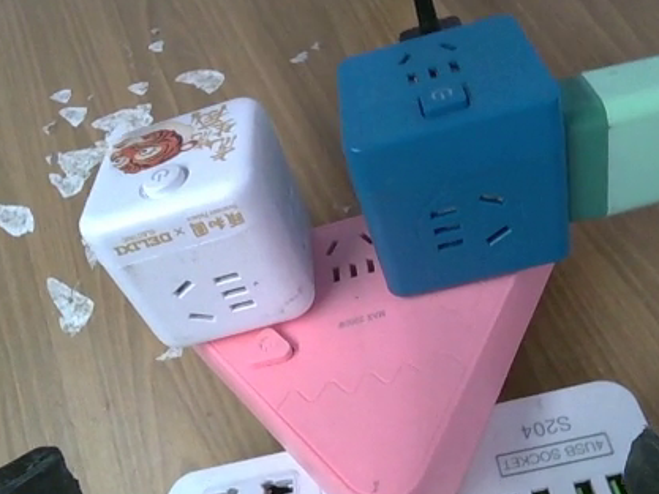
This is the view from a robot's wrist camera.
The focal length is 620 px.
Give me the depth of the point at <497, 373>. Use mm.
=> Approximately 184 mm
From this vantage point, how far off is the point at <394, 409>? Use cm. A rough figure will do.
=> Approximately 18 cm
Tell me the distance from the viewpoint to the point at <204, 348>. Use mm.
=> Approximately 214 mm
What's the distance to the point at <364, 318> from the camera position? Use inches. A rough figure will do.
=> Approximately 8 in
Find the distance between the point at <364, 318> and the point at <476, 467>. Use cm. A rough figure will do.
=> Approximately 6 cm
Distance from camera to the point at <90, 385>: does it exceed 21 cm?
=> Yes
